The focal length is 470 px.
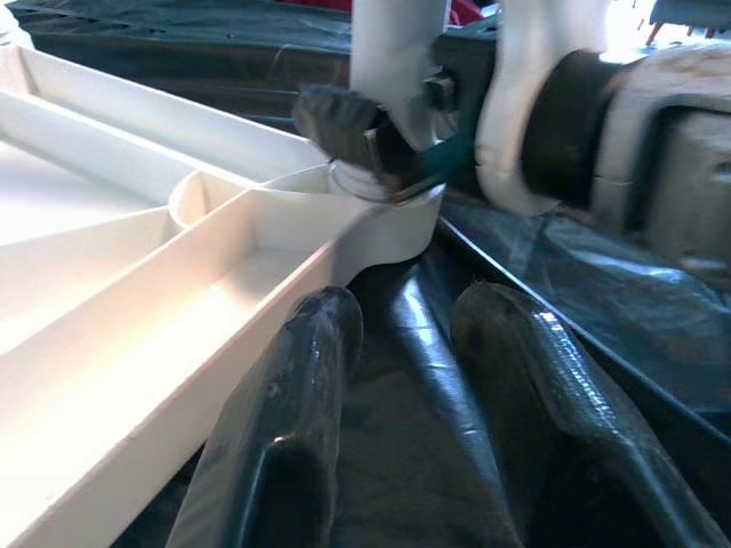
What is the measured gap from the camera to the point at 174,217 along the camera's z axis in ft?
0.623

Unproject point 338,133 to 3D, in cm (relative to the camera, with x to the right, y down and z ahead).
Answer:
(-1.3, -4.9, 16.2)

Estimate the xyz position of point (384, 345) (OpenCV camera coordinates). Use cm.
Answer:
(0.4, 3.1, 18.1)

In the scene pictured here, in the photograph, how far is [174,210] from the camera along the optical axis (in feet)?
0.637

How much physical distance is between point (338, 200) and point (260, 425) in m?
0.145

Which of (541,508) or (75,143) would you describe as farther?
(75,143)

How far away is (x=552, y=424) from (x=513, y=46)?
110mm

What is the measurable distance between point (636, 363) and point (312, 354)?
17.3cm

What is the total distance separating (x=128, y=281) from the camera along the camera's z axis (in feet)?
0.506

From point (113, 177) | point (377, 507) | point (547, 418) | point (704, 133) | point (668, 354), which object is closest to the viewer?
point (547, 418)

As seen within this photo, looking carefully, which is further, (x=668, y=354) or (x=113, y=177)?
(x=113, y=177)

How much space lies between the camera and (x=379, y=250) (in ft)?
0.706

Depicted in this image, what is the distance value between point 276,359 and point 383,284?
14.6cm

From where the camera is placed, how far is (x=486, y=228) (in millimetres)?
259

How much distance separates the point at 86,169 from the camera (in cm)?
25.4

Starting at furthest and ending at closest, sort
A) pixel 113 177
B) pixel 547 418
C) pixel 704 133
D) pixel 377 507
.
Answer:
pixel 113 177
pixel 377 507
pixel 704 133
pixel 547 418

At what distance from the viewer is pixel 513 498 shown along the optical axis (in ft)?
0.229

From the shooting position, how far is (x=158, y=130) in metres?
0.260

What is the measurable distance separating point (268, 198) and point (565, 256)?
0.159 meters

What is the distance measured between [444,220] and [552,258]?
0.061m

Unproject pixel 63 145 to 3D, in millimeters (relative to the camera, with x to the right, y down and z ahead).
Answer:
(-179, -70, 256)

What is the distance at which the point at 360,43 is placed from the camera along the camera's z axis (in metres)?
0.169
